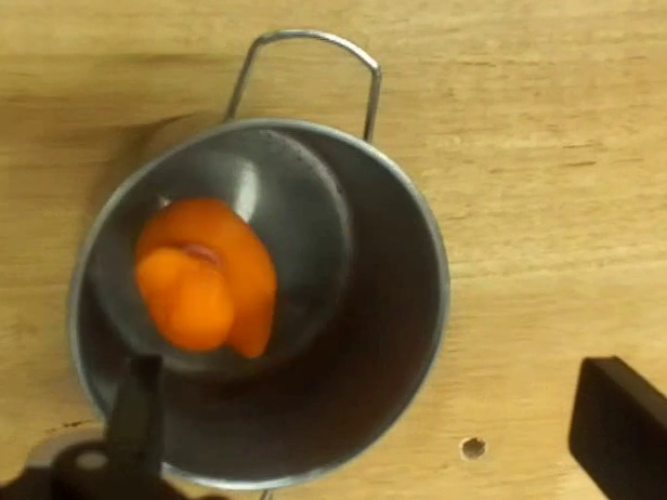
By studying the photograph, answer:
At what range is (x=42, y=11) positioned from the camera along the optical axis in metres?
0.217

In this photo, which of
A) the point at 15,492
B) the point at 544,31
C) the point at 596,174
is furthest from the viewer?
the point at 596,174

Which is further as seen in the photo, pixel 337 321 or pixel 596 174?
pixel 596 174

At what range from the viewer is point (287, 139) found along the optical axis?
0.754 feet

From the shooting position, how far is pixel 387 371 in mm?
225

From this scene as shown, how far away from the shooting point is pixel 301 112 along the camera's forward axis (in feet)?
0.821

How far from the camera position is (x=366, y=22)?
0.249 m

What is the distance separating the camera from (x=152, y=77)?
0.761 feet

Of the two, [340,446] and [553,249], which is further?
[553,249]

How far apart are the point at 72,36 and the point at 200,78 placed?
0.039 meters

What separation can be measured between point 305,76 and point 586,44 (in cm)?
9.4

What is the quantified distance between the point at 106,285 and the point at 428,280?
95mm

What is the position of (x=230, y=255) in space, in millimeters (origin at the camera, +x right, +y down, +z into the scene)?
(-28, 2, 215)

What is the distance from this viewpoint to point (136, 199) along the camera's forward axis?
228 mm

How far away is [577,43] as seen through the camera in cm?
27.5

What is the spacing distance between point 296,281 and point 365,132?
2.06 inches

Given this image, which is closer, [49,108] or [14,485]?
[14,485]

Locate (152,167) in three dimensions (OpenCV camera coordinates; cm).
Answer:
(-4.2, -1.9, 18.3)

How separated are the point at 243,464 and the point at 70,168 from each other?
101mm

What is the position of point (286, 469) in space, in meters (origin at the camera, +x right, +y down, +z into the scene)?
(-0.013, 0.060, 0.213)

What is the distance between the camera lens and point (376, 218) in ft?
0.747

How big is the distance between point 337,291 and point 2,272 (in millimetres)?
104

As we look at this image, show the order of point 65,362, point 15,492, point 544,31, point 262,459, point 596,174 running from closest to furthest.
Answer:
point 15,492 < point 262,459 < point 65,362 < point 544,31 < point 596,174
